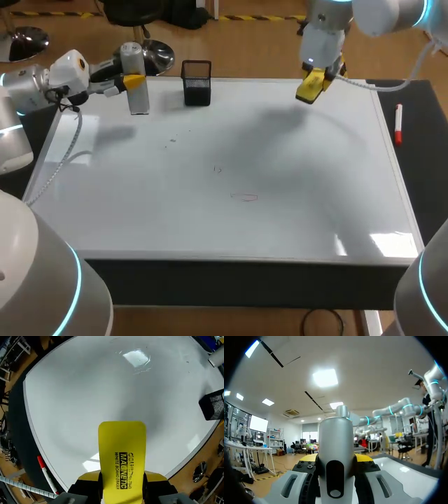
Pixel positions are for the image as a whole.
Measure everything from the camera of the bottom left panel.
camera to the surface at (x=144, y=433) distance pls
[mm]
94
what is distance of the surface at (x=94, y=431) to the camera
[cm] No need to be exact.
20
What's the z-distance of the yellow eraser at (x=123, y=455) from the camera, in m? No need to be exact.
0.09
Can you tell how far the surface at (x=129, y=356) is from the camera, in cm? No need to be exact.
22
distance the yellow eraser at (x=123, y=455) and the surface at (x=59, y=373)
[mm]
284
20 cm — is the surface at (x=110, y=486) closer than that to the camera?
Yes.
